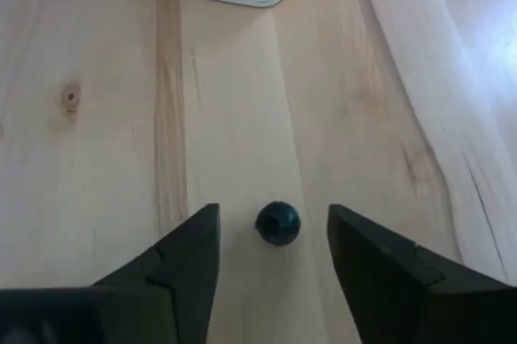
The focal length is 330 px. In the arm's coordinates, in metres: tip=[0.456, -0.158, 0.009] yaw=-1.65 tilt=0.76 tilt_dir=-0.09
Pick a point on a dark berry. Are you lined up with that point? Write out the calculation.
Dark berry: pixel (277, 224)
Spot straight below the gripper: (280, 222)
Offset right in the image ≈ -0.001 m
Offset up in the image ≈ -0.001 m
Image right, in the arm's axes = (cos(yaw), sin(yaw)) = (cos(-1.65), sin(-1.65)) = (-0.079, -0.997)
Image up, in the arm's axes = (-sin(yaw), cos(yaw)) = (0.997, -0.079)
Move = offset right × image right + offset up × image up = -0.001 × (-0.079, -0.997) + (-0.001) × (0.997, -0.079) = (-0.001, 0.001) m
Target = tip + move = (0.456, -0.158) + (-0.001, 0.001) = (0.455, -0.157) m
Distance to move = √((-0.001)² + 0.001²) = 0.001 m
Lined up (within 0.02 m)? 0.001 < 0.02, so yes
